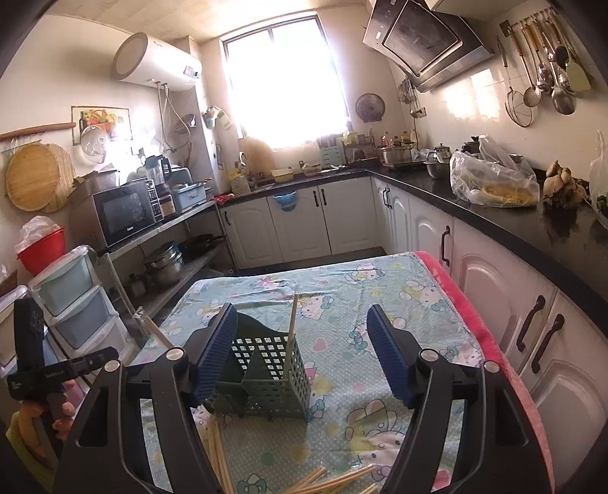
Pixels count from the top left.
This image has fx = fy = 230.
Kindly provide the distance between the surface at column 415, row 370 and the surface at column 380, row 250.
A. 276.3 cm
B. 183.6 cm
B.
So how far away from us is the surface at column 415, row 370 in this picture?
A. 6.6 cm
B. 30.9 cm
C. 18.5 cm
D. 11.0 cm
A.
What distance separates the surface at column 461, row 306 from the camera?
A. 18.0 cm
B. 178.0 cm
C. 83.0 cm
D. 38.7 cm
D.
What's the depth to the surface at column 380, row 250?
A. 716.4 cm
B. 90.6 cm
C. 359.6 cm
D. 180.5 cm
D.
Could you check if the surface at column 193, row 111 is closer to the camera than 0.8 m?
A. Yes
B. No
B.
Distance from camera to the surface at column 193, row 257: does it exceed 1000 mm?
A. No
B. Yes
B.
